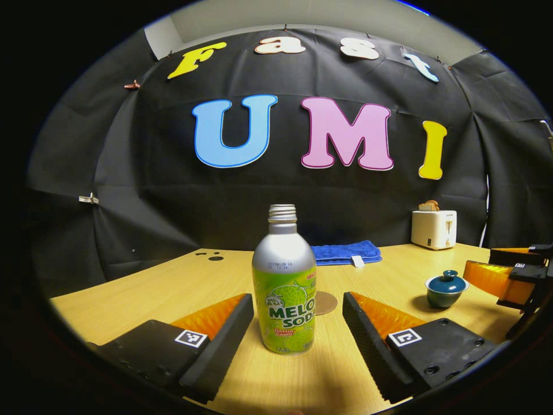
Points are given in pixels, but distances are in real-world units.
Straight-line distance, the spot at pixel x=310, y=204 to the spot at pixel x=348, y=183?
15.8 cm
Quick check: how far is the spot at pixel x=352, y=245 from the spot at pixel x=446, y=225?
38.4 cm
Which of the spot at pixel x=273, y=347 and the spot at pixel x=348, y=183 is at the front, depth-wise?
The spot at pixel x=273, y=347
I'm checking: the spot at pixel x=352, y=245 further than 40 cm from the camera? (yes/no)
Yes
How far is the spot at pixel x=332, y=165 away from the spot at pixel x=273, y=347?
59.6 cm
